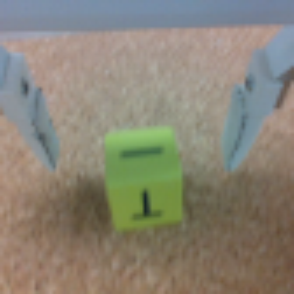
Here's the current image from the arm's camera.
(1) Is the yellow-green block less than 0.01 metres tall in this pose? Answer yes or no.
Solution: No.
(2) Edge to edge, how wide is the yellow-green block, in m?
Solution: 0.033 metres.
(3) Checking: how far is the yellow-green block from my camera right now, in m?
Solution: 0.167 metres.
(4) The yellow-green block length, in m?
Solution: 0.046 metres.
